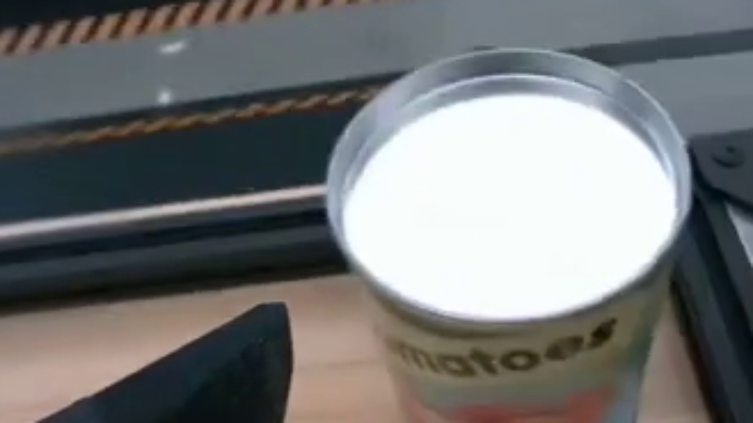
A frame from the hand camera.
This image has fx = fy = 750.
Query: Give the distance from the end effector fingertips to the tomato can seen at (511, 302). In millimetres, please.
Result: 15 mm
